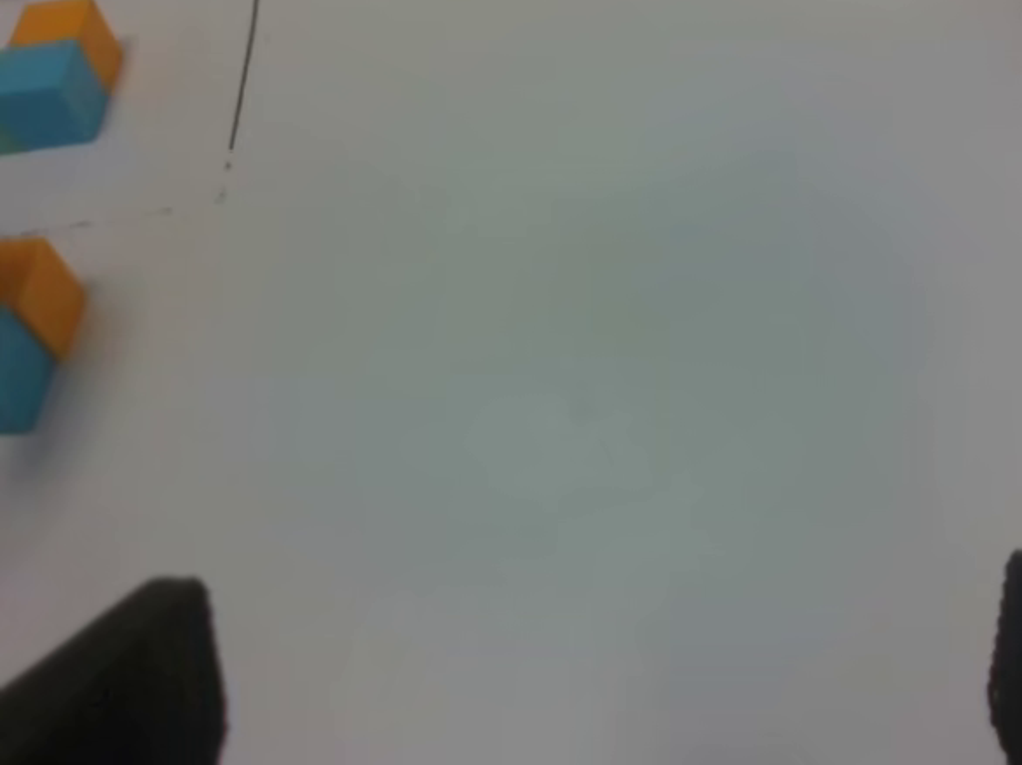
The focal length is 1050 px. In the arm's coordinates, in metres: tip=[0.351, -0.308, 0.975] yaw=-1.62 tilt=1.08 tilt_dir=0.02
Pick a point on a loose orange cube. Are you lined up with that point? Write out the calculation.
Loose orange cube: at (37, 291)
Going straight down, the gripper lands: below the picture
Error right in the picture ≈ -0.233 m
Error up in the picture ≈ 0.238 m
Picture right, in the arm's axes = (cos(yaw), sin(yaw)) = (cos(-1.62), sin(-1.62)) = (-0.049, -0.999)
Picture up, in the arm's axes = (-sin(yaw), cos(yaw)) = (0.999, -0.049)
Move = error right × picture right + error up × picture up = -0.233 × (-0.049, -0.999) + 0.238 × (0.999, -0.049) = (0.249, 0.221) m
New position = tip + move = (0.351, -0.308) + (0.249, 0.221) = (0.600, -0.087) m
Distance to move = √(0.249² + 0.221²) = 0.333 m
Lined up (within 0.02 m)? 0.333 ≥ 0.02, so no
